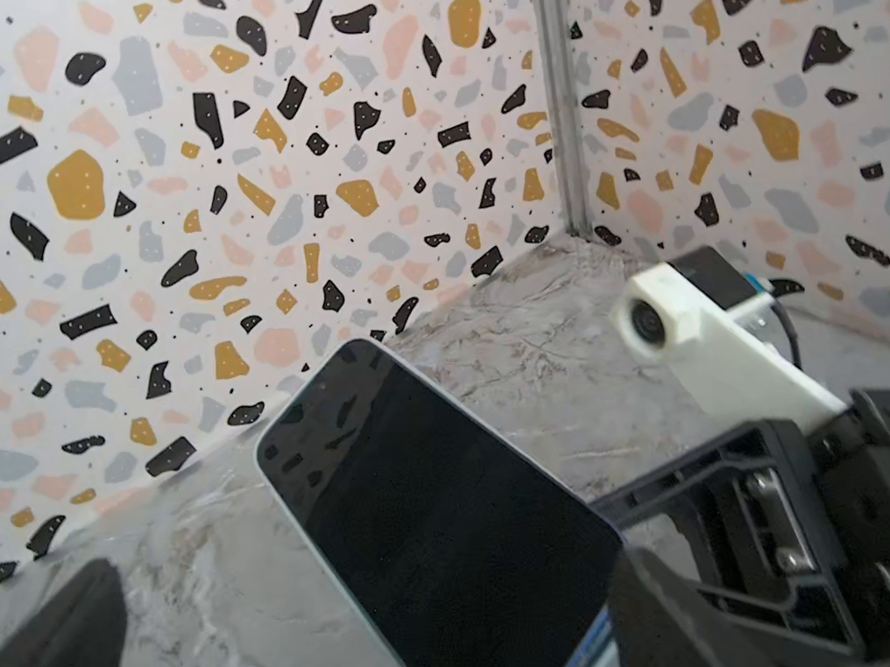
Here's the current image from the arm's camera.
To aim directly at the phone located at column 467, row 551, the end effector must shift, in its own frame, down.
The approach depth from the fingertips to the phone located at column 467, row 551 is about 7.0 centimetres.
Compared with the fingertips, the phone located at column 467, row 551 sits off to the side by 3.3 centimetres right.
